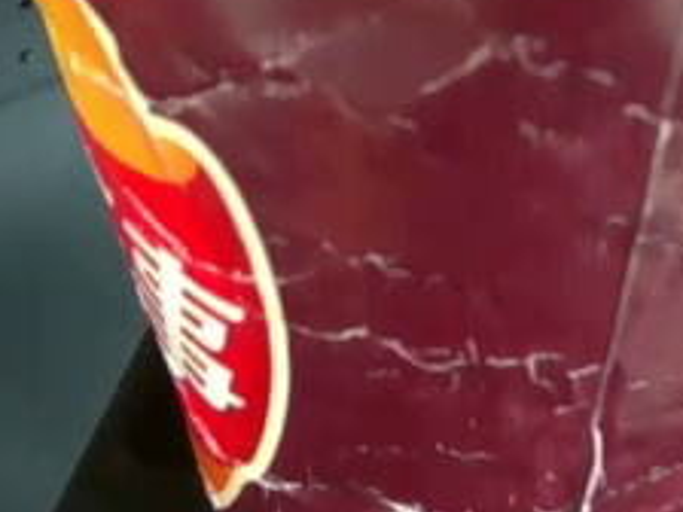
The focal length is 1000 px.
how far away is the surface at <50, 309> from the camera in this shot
Close to 13.0 inches.
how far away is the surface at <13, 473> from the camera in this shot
Close to 11.3 inches.
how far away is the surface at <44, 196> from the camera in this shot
Close to 14.4 inches.
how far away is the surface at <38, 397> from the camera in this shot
Close to 12.1 inches.
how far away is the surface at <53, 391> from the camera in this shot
Close to 12.2 inches.
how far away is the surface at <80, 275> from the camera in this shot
Close to 13.5 inches.
